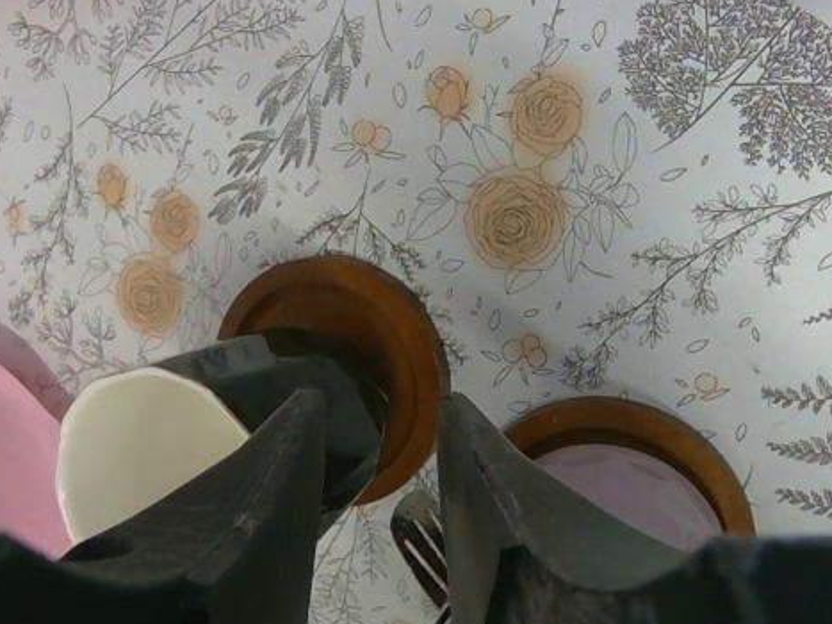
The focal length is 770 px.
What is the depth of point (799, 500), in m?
0.27
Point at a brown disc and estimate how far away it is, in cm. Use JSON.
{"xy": [619, 423], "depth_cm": 28.3}
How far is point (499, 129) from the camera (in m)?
0.29
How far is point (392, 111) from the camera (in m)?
0.31
